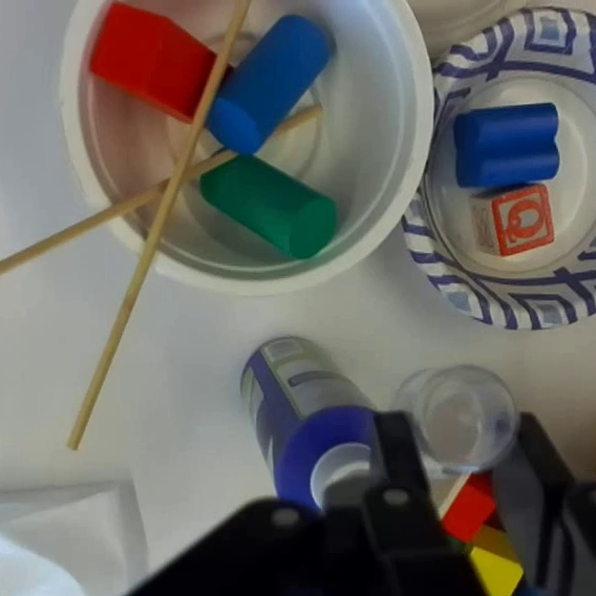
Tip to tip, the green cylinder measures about 61 mm.
